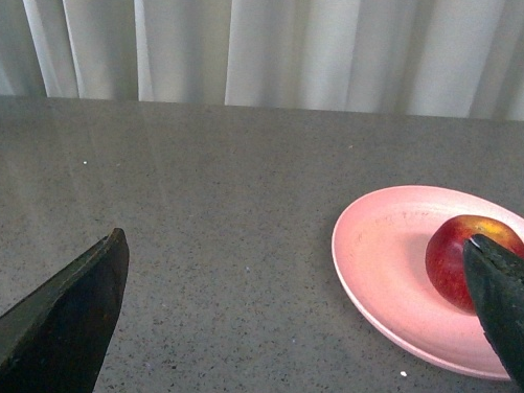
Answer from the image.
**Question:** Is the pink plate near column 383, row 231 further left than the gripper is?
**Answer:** no

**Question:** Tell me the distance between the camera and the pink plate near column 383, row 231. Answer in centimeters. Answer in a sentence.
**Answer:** The z-distance from the camera to the pink plate near column 383, row 231 is 45.6 centimeters.

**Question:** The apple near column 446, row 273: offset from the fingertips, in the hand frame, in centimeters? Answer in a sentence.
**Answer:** I can touch the apple near column 446, row 273 with my fingertips by moving 15.7 centimeters to the right, 19.4 centimeters down and 18.1 centimeters forward.

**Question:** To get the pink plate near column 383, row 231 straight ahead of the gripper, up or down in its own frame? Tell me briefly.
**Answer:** You'd move down.

